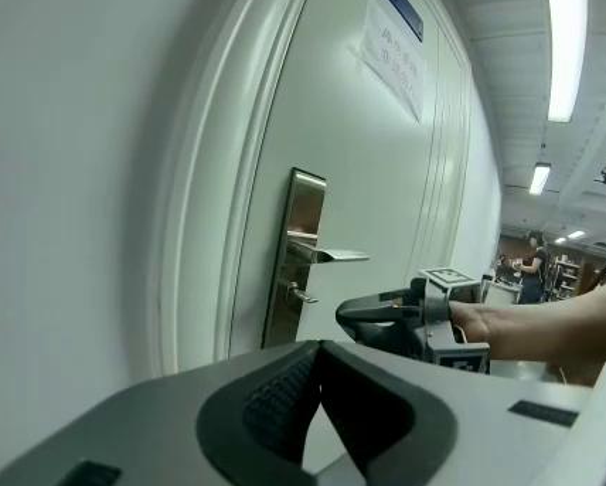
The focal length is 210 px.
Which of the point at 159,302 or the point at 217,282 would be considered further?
the point at 217,282

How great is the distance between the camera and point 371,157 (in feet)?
1.457

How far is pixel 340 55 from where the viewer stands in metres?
0.334

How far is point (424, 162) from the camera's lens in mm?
602

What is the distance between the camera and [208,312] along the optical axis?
284mm

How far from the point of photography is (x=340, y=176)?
39.9 centimetres

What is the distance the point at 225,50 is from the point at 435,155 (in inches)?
28.57

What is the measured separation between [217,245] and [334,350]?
0.738ft

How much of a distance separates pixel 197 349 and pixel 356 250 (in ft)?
1.195

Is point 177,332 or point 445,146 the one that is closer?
point 177,332

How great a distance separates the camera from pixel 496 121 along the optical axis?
5.273ft

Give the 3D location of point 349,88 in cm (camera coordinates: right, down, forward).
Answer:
(8.9, -30.9, 36.4)

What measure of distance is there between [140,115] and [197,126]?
0.070 m

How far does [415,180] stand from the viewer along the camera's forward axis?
584 millimetres

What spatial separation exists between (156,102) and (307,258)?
0.296 meters

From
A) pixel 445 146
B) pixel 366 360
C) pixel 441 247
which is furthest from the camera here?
pixel 441 247

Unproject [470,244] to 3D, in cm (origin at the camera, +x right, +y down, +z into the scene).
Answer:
(119.0, 1.6, 127.6)

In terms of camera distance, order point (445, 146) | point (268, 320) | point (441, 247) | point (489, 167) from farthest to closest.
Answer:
point (489, 167)
point (441, 247)
point (445, 146)
point (268, 320)

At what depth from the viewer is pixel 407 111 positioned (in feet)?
1.629

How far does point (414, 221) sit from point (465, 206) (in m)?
0.643

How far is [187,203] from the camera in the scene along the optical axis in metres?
0.230

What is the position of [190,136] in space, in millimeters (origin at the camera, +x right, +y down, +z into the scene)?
(-127, -118, 210)

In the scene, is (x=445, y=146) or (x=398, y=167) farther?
(x=445, y=146)
